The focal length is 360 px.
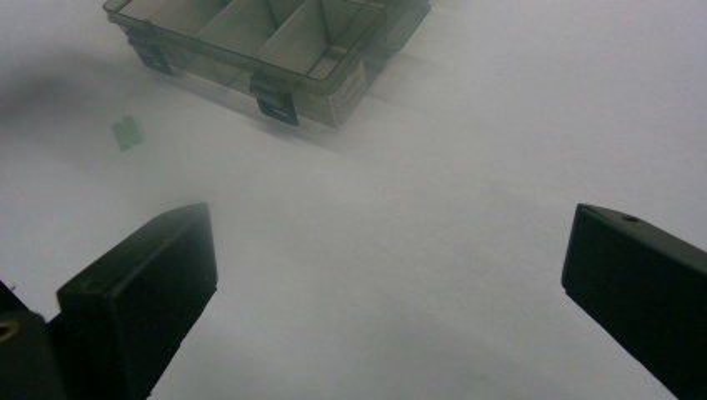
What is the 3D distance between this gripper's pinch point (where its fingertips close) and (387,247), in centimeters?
7.4

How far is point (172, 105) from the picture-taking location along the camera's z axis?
25.6cm

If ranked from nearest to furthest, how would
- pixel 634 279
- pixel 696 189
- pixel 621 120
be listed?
pixel 634 279
pixel 696 189
pixel 621 120

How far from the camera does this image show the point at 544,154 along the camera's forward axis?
195 mm

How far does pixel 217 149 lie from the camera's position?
0.758ft

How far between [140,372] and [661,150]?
0.787 feet

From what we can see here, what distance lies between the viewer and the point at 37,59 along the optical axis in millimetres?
307

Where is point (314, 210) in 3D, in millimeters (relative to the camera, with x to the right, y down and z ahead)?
(-21, 6, 200)

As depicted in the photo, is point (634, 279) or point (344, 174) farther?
point (344, 174)

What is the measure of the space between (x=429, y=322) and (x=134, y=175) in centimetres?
20.1

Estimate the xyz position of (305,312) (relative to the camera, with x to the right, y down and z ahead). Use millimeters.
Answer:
(-22, 54, 176)

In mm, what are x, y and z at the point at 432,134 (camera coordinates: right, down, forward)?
(47, -39, 212)

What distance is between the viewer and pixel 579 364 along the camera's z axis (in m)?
0.149

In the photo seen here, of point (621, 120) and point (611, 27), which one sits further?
point (611, 27)

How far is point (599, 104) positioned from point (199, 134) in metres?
0.245

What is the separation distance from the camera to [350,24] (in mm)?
228

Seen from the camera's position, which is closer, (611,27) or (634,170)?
(634,170)

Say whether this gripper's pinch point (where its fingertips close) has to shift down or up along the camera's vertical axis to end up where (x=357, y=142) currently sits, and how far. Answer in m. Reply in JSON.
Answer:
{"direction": "up", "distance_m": 0.043}

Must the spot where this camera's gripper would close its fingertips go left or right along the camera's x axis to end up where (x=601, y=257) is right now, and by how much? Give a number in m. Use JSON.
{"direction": "right", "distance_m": 0.046}

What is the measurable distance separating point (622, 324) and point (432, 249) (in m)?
0.106

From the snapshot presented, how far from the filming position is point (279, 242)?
19.5 cm

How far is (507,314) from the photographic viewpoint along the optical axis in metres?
0.162

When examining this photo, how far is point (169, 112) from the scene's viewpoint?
0.253 meters

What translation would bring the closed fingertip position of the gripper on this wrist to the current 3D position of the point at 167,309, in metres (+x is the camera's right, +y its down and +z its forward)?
(-0.045, 0.013, -0.042)

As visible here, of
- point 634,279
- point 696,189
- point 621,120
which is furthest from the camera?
point 621,120

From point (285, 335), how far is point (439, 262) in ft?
0.268

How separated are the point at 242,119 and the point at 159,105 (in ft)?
0.230
